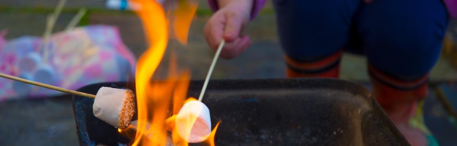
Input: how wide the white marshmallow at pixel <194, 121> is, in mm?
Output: 29 mm.
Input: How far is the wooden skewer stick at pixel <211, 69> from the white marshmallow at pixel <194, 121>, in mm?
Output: 72 mm.
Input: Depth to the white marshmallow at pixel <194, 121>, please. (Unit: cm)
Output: 47.6 cm.
